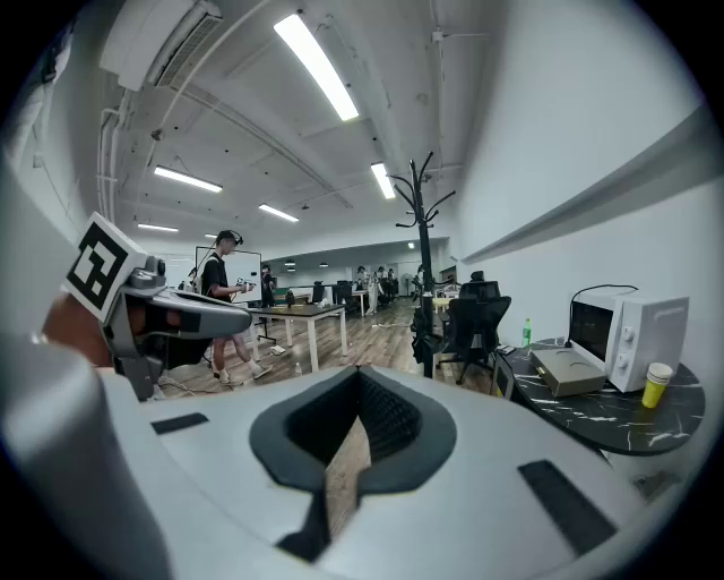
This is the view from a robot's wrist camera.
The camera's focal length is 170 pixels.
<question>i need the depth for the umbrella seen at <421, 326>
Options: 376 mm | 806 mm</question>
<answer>806 mm</answer>
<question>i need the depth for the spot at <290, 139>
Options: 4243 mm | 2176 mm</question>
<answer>2176 mm</answer>
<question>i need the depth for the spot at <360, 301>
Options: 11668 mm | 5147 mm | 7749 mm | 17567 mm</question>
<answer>5147 mm</answer>
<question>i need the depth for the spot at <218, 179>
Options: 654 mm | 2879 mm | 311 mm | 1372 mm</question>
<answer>2879 mm</answer>
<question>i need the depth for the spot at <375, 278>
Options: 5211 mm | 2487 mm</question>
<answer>5211 mm</answer>
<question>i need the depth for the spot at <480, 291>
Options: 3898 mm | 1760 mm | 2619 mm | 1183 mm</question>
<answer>1183 mm</answer>
